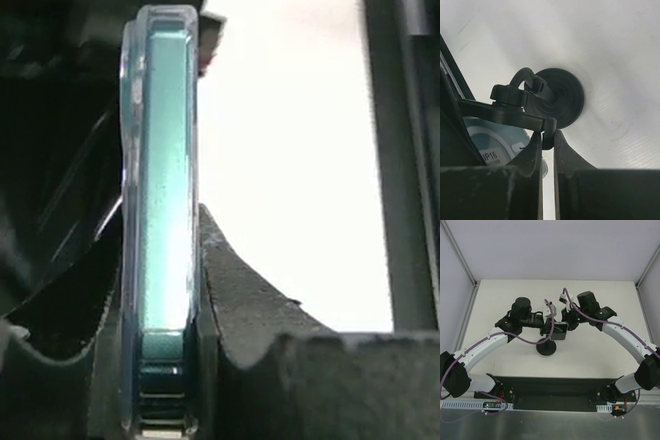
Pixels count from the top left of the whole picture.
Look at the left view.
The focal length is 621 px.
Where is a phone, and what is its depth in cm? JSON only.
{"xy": [160, 121], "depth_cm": 10.7}
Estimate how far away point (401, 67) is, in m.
0.466
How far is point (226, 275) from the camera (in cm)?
9.8
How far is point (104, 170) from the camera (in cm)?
16.0
